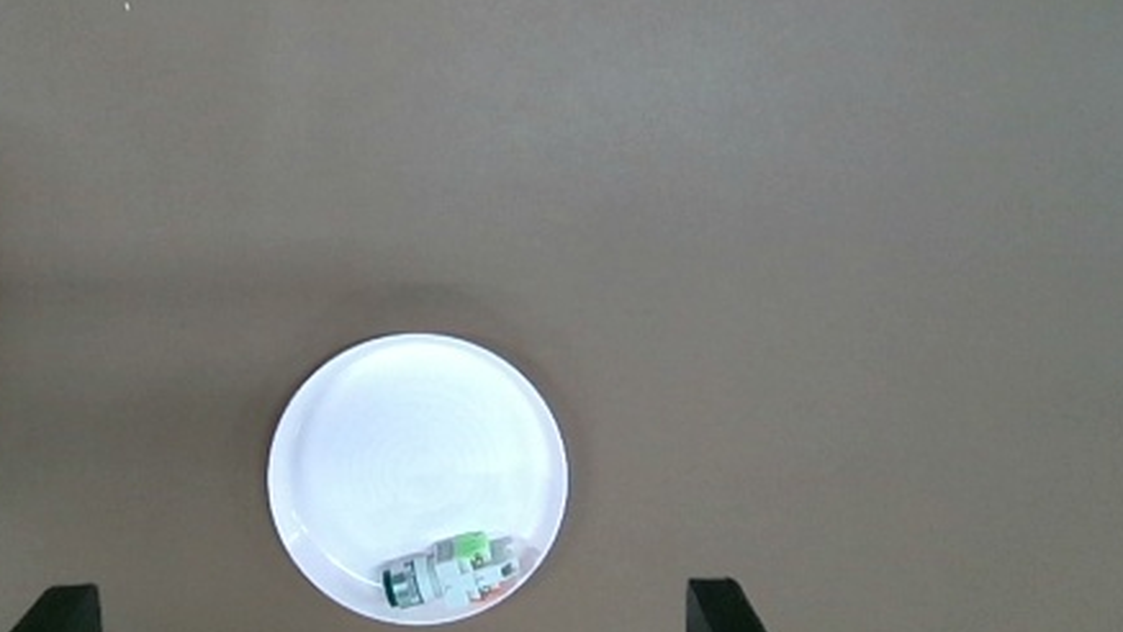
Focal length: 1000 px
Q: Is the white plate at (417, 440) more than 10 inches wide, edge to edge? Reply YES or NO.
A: NO
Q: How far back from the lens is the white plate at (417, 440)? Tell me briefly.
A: Looking through the camera, the white plate at (417, 440) is about 0.623 meters away.
